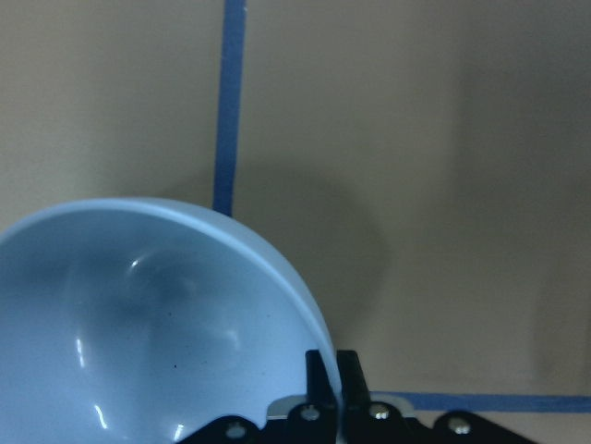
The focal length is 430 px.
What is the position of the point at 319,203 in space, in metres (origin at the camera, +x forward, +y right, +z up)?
(0.209, 0.010, 0.010)

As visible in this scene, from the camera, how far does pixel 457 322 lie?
22.2cm

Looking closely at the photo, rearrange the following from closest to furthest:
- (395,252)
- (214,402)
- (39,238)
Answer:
(39,238), (214,402), (395,252)

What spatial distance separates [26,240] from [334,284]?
5.29 inches

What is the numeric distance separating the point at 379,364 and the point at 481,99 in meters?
0.142

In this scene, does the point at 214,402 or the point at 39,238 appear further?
the point at 214,402

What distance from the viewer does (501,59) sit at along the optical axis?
0.678 ft

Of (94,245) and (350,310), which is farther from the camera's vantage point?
(350,310)

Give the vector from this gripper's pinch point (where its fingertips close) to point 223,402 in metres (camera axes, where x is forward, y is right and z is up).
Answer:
(0.034, -0.046, -0.024)

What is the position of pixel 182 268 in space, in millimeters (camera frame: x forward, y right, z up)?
(194, -52, -20)

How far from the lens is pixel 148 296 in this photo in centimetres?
19.5

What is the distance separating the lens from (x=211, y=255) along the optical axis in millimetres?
190

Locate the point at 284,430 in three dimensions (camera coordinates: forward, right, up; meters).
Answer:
(0.109, -0.003, -0.053)

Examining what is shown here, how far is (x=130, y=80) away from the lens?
19.7 cm

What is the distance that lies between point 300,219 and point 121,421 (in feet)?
0.397

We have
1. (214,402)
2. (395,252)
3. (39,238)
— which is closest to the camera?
(39,238)

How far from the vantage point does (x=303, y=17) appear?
0.651ft

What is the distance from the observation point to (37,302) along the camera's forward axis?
172mm

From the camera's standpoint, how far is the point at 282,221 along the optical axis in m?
0.209

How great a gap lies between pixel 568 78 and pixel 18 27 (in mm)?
260

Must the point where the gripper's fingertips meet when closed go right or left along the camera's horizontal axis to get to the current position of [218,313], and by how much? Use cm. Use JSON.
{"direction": "left", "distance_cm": 4.9}

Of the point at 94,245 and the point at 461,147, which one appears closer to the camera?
the point at 94,245

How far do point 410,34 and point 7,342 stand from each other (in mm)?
219

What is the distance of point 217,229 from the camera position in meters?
0.175

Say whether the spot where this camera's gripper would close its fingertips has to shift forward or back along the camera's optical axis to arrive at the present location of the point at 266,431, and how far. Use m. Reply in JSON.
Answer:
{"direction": "back", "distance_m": 0.049}

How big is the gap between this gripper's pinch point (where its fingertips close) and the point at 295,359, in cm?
2.5
